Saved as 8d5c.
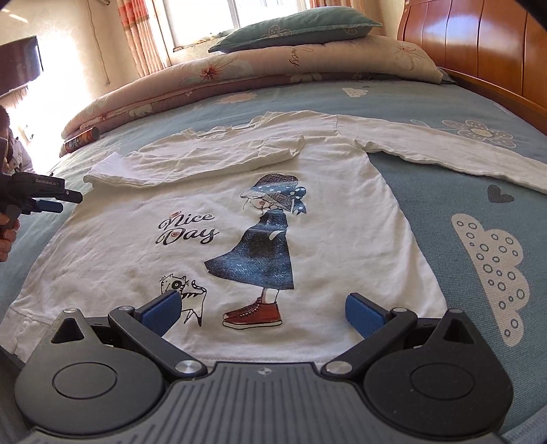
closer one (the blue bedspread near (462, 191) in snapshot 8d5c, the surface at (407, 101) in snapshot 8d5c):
The blue bedspread near (462, 191) in snapshot 8d5c.
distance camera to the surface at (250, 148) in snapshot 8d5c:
377 mm.
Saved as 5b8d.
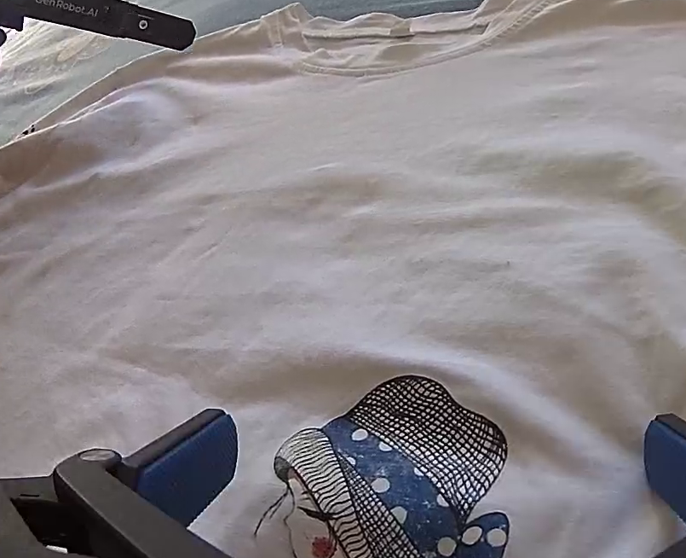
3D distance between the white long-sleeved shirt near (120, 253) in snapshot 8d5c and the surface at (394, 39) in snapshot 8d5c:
1199 mm.
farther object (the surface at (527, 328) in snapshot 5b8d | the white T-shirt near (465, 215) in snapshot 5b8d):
The white T-shirt near (465, 215) in snapshot 5b8d.
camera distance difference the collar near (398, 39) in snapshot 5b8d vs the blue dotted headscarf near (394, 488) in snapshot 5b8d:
190 mm.
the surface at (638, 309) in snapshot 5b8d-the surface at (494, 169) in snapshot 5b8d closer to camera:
The surface at (638, 309) in snapshot 5b8d.
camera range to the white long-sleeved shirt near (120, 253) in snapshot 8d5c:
243 mm.
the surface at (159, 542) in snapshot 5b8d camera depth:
70 mm.
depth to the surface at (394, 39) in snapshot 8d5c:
728 mm.
